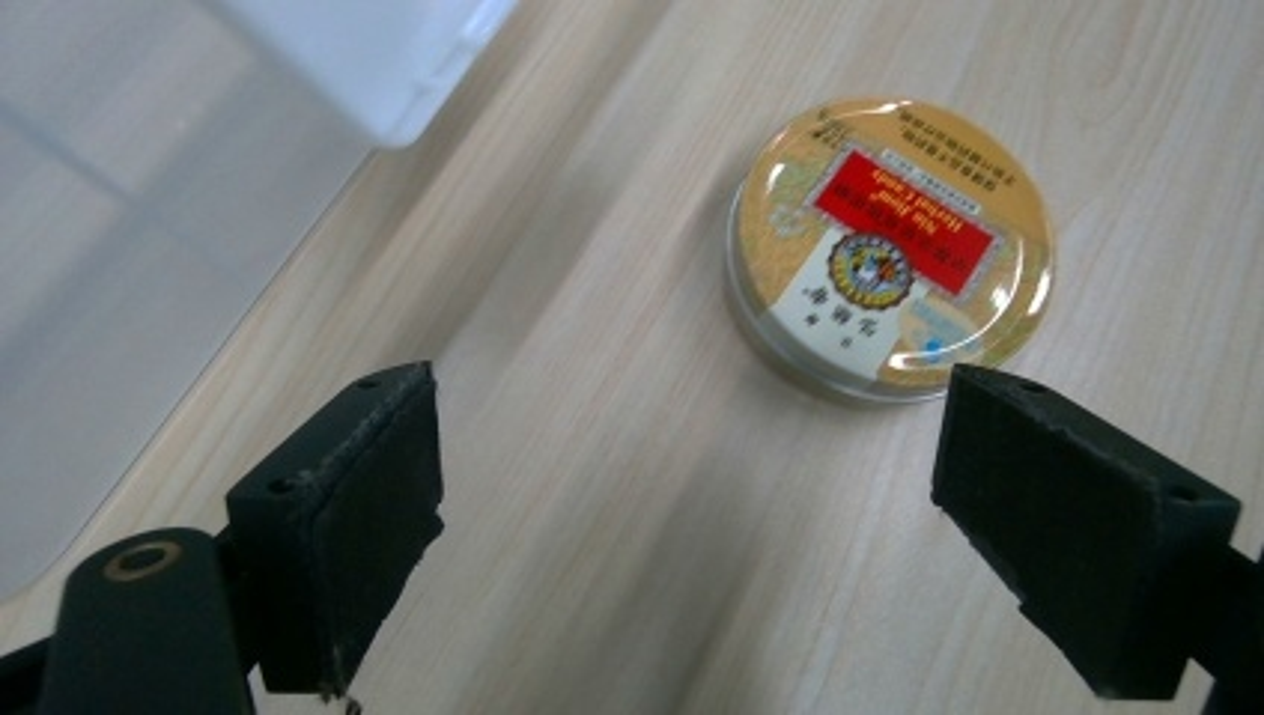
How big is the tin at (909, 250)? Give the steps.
Physical span ≈ 7.0 cm
Opposite edges: (728, 250), (1050, 250)
Span in the image = 1050 − 728 = 322 px
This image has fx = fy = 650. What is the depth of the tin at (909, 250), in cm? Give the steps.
Distance = focal length × physical span ÷ span in the image = 650 × 7.0 ÷ 322 = 14.1 cm
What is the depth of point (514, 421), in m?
0.149
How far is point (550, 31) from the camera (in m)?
0.178
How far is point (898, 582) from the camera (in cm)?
14.4
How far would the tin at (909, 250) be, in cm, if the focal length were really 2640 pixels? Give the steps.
Distance = focal length × physical span ÷ span in the image = 2640 × 7.0 ÷ 322 = 57.4 cm
